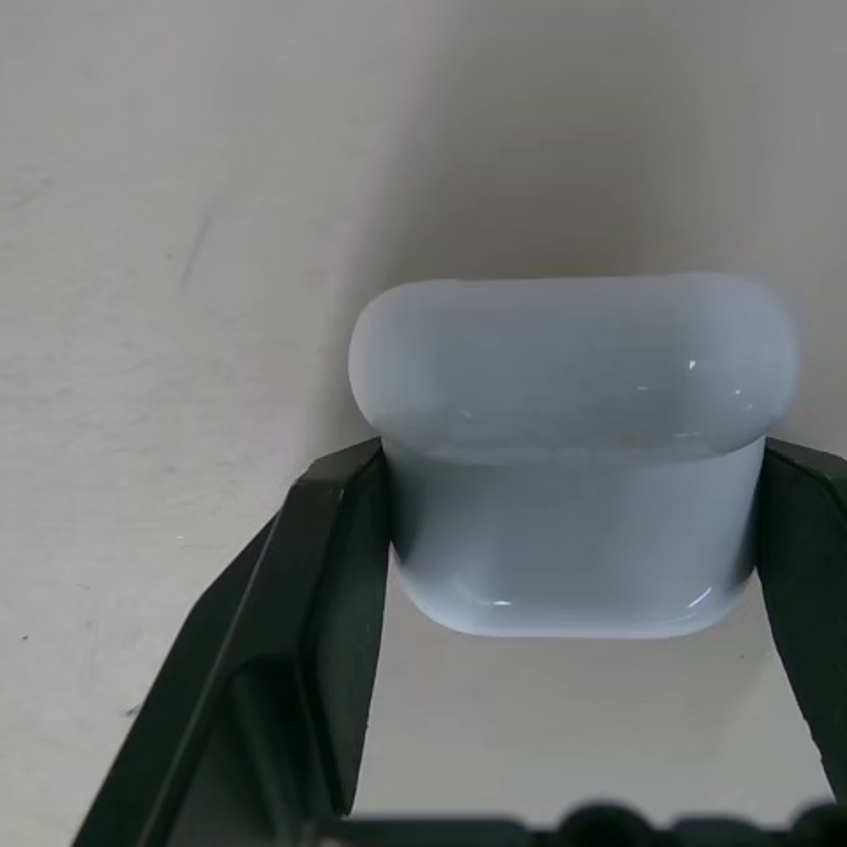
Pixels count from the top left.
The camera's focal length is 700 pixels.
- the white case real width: 1.8 in
